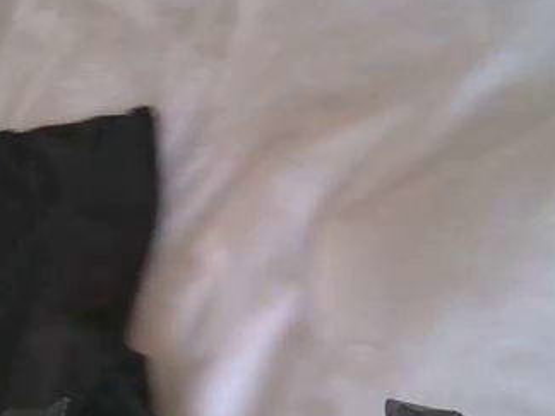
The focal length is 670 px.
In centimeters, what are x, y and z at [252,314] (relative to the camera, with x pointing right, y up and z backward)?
(-1.2, -5.2, -32.5)

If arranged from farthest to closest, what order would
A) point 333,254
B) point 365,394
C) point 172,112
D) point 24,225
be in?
1. point 172,112
2. point 24,225
3. point 333,254
4. point 365,394

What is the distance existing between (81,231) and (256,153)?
0.119m

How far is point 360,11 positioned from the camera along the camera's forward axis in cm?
48.1

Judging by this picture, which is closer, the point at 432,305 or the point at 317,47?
the point at 432,305

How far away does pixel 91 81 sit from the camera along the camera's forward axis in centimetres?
56.5

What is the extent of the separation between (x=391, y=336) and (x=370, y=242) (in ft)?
0.191

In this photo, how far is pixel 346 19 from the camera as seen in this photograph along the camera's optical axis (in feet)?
1.579

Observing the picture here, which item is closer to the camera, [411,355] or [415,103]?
[411,355]

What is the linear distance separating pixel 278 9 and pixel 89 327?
11.76 inches

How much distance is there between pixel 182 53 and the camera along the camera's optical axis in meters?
0.541

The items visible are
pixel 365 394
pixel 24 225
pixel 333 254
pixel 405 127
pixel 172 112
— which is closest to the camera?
pixel 365 394

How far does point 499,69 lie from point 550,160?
0.279 feet

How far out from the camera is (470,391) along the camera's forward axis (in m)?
0.256

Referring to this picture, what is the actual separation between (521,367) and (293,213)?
0.149 m

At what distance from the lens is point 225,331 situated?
324mm

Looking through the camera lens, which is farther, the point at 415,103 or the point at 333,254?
the point at 415,103

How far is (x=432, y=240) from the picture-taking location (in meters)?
0.316

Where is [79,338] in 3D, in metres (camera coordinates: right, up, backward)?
(-0.103, -0.068, -0.338)

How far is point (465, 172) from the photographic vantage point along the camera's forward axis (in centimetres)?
33.9

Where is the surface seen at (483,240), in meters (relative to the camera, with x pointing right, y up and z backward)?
(0.089, -0.015, -0.303)

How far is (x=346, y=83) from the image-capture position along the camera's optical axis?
433 millimetres

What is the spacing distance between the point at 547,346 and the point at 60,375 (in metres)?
0.222
